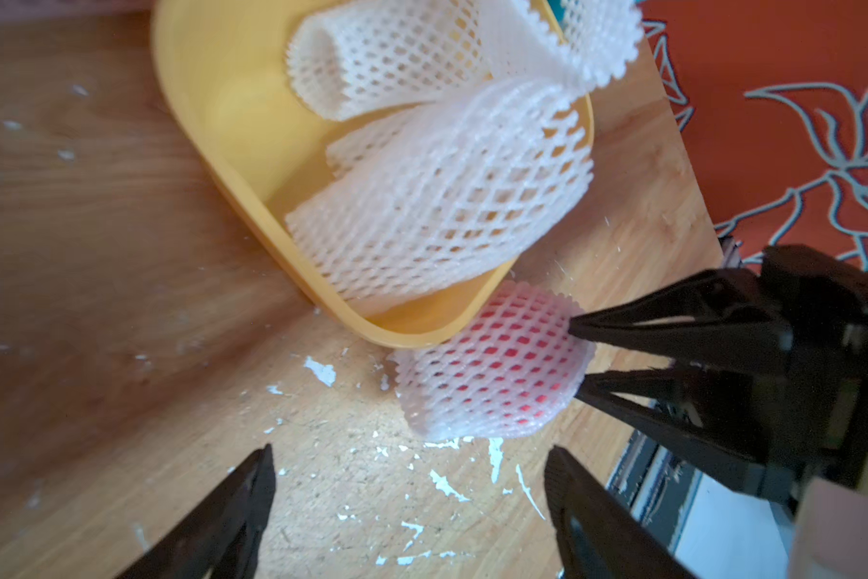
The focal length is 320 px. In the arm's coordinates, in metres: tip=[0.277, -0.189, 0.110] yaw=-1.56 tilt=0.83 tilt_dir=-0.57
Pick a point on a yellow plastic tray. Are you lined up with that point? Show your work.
Yellow plastic tray: at (258, 137)
Where the gripper would land if lowered vertically: (321, 412)
Gap right in the image ≈ -0.043 m
Gap up in the image ≈ 0.132 m
Image right, in the arm's axes = (cos(yaw), sin(yaw)) = (cos(-1.56), sin(-1.56)) = (0.011, -1.000)
Image up, in the arm's axes = (-sin(yaw), cos(yaw)) = (1.000, 0.011)
Move = gap right × image right + gap up × image up = -0.043 × (0.011, -1.000) + 0.132 × (1.000, 0.011) = (0.132, 0.044) m
Target = tip + move = (0.277, -0.189) + (0.132, 0.044) = (0.409, -0.145) m
Distance to move = √(0.132² + 0.044²) = 0.139 m
Lined up (within 0.02 m)? 0.139 ≥ 0.02, so no
